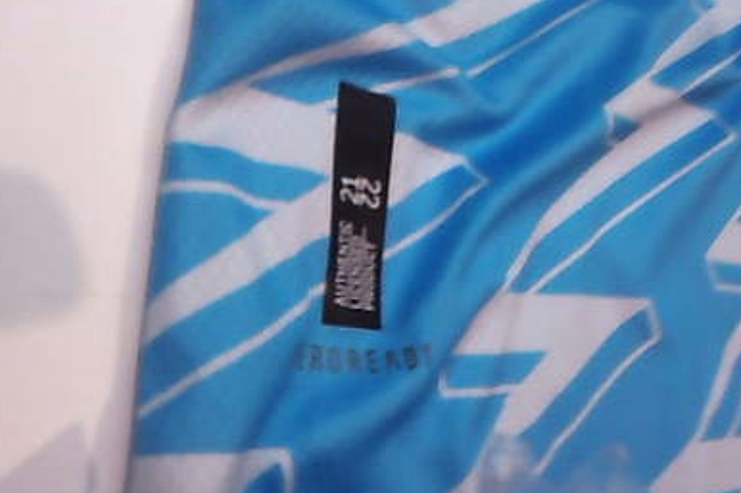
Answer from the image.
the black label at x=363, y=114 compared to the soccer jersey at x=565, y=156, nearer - the black label
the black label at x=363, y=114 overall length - 5 cm
